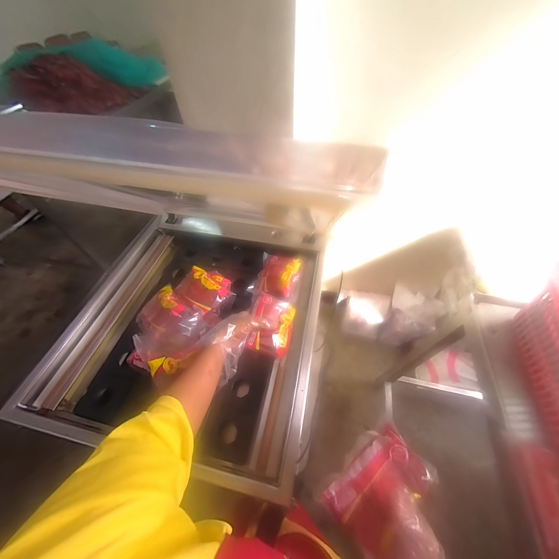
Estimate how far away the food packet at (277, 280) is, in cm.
64.5
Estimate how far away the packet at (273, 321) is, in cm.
53.8
